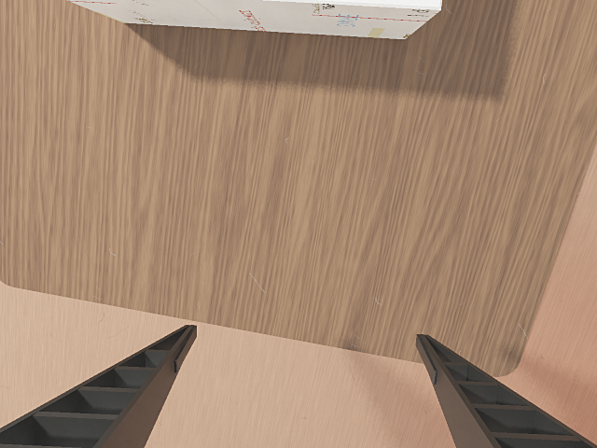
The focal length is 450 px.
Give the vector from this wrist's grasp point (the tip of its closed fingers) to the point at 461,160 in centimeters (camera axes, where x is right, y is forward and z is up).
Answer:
(8.2, 7.7, 7.2)

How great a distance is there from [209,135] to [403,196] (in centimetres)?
10.8

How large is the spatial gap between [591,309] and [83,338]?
11.76 inches

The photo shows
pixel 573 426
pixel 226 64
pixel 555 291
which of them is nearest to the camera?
pixel 226 64

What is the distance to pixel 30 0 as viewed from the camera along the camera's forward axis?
0.225 metres

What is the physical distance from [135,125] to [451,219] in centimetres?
17.6

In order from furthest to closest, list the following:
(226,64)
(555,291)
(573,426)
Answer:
1. (573,426)
2. (555,291)
3. (226,64)

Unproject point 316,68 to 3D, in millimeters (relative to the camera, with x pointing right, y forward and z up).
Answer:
(9, 225, 78)

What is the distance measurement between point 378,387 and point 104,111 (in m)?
0.222

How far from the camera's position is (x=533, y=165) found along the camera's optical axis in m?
0.231

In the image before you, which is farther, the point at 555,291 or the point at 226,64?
the point at 555,291

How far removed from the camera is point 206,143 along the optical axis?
0.238 meters

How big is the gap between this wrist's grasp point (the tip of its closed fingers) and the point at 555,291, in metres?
0.170

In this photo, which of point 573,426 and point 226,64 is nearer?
point 226,64

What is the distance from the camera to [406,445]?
0.927ft

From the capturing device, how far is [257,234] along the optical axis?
25.0 cm

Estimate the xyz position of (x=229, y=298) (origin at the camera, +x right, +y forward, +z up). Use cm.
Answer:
(-4.0, 26.0, -4.3)

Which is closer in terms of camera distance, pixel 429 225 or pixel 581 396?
pixel 429 225

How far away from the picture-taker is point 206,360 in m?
0.275

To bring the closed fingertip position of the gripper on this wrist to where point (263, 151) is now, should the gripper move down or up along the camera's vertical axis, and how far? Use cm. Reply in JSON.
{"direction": "up", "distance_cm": 7.7}

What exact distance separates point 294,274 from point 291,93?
3.88 inches

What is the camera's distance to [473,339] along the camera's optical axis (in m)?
0.258

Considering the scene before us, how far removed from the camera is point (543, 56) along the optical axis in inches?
8.58

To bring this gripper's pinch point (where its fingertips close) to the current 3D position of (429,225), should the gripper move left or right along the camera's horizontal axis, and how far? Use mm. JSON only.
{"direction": "right", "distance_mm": 68}

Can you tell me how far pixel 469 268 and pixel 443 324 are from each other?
3.6 cm

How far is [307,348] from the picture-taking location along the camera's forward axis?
0.882 feet

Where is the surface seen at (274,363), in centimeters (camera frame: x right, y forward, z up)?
(-1.4, 27.3, -8.5)
